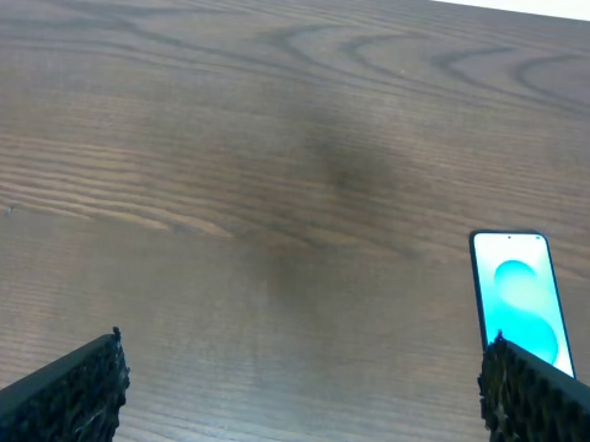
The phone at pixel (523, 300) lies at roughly thirty-six centimetres from the camera.
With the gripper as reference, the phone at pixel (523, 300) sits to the right.
